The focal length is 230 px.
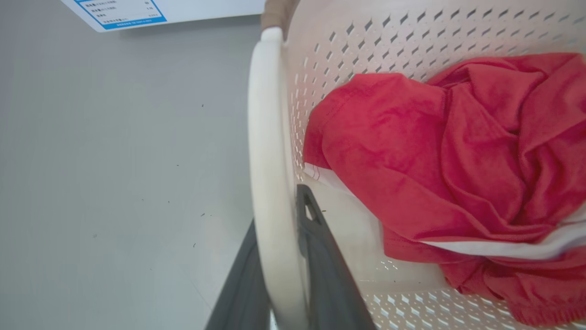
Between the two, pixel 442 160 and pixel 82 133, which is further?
pixel 82 133

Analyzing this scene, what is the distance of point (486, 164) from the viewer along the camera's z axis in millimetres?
156

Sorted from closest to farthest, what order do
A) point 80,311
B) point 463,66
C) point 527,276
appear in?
point 527,276, point 463,66, point 80,311

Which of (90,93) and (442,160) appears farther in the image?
(90,93)

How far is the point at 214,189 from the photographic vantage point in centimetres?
24.1

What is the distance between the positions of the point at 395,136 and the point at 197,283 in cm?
23.5

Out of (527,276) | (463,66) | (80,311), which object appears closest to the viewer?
(527,276)

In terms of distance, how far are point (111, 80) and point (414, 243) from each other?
36.0 cm

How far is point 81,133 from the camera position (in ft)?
0.830

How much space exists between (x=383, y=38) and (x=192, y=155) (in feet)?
0.693

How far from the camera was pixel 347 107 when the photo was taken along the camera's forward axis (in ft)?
0.588

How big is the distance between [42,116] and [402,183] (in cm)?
40.4

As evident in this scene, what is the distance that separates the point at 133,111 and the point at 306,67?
0.224 meters

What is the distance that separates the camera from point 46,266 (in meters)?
0.227

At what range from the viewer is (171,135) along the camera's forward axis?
0.250 meters

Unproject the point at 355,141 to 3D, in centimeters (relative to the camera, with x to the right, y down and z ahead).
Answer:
(5.0, -1.3, 17.6)

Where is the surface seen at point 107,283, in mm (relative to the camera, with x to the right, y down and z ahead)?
(-191, 129, 224)

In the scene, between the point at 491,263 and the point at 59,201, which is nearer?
the point at 491,263

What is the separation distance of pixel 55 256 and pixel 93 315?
0.253 feet

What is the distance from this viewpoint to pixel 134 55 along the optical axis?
266 mm

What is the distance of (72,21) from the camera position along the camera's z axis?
27.7 centimetres

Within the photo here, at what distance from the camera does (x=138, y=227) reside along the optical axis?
23.5 centimetres

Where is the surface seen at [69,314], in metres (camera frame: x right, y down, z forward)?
(-0.232, 0.162, 0.218)
